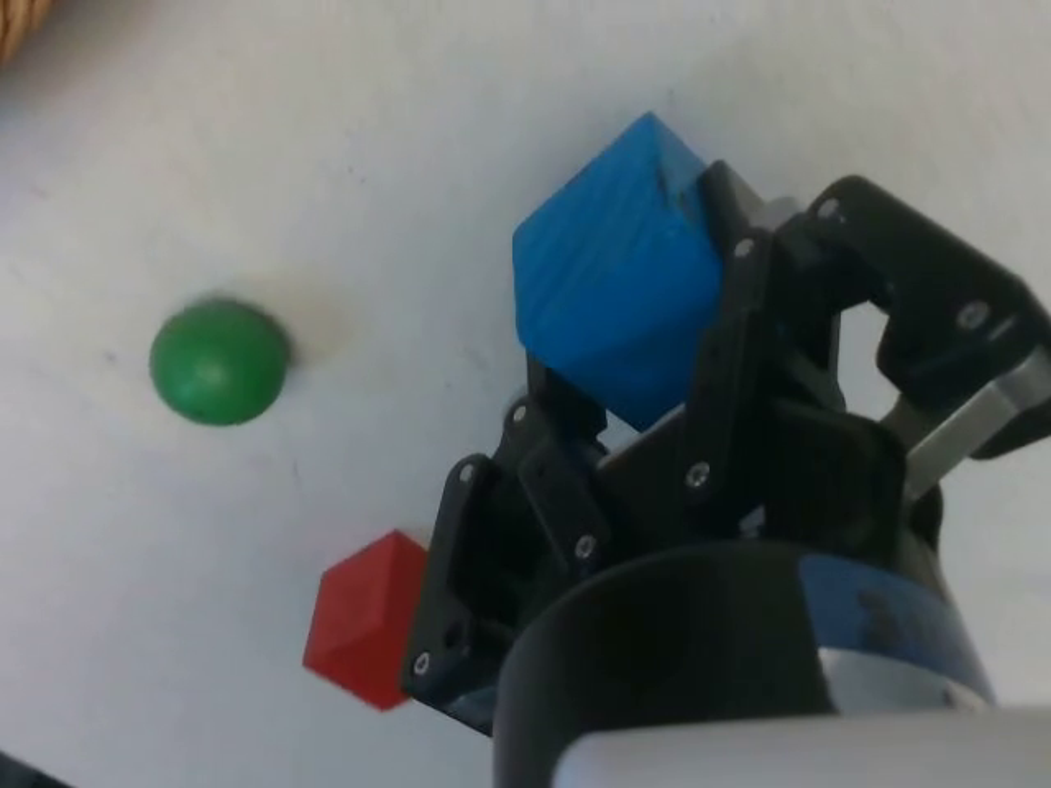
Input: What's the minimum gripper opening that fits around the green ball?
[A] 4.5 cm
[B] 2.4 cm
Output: A
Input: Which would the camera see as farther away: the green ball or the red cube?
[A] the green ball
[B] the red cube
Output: B
